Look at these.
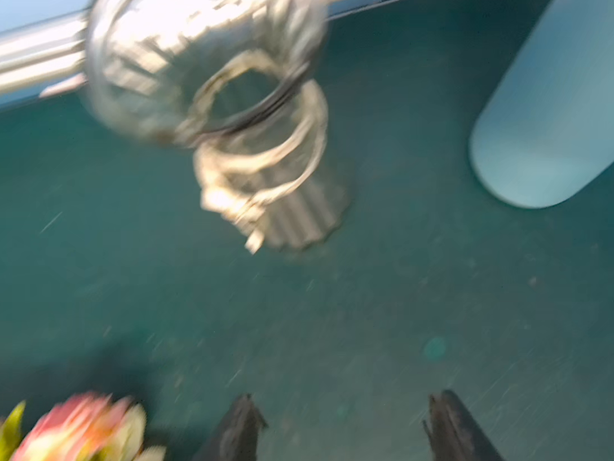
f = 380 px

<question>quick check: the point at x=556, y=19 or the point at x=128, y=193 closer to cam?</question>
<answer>The point at x=556, y=19.</answer>
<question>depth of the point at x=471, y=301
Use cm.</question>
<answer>31.0cm.</answer>
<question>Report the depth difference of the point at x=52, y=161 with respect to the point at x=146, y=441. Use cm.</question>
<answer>8.3cm.</answer>
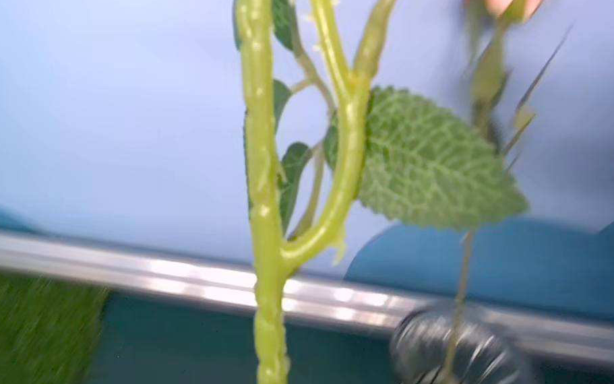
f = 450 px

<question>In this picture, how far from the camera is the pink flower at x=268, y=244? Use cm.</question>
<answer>8.8cm.</answer>
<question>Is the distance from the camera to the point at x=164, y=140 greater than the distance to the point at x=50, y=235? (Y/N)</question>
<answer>N.</answer>
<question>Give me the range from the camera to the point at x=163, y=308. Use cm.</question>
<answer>61.3cm.</answer>
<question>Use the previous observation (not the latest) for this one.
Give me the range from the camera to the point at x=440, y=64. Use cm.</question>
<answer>36.3cm.</answer>
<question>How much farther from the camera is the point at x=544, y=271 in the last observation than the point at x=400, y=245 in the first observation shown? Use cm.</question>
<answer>19.0cm.</answer>
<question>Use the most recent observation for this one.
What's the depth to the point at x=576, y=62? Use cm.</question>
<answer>40.0cm.</answer>
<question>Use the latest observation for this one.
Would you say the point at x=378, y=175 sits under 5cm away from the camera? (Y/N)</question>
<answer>N.</answer>
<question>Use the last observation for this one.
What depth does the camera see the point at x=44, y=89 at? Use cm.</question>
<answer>45.4cm.</answer>
